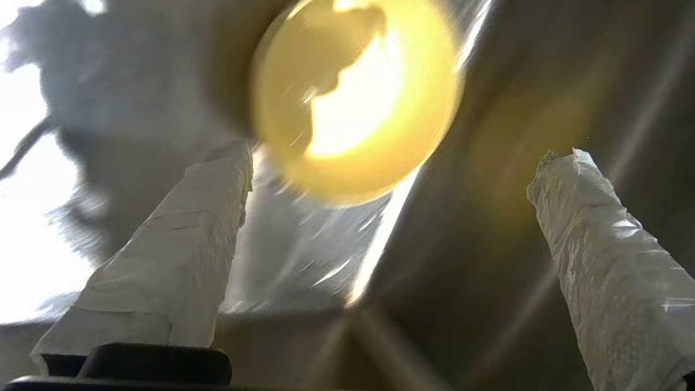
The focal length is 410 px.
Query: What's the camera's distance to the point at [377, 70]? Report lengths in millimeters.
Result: ~244 millimeters
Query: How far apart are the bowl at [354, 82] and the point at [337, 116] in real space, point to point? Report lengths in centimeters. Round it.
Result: ~2 centimeters
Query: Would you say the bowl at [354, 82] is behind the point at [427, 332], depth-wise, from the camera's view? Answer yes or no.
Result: no
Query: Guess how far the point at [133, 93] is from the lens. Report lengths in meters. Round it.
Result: ~0.20 meters
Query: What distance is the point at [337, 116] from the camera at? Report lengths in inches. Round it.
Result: ~10 inches
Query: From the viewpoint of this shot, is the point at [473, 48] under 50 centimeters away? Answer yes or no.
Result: yes
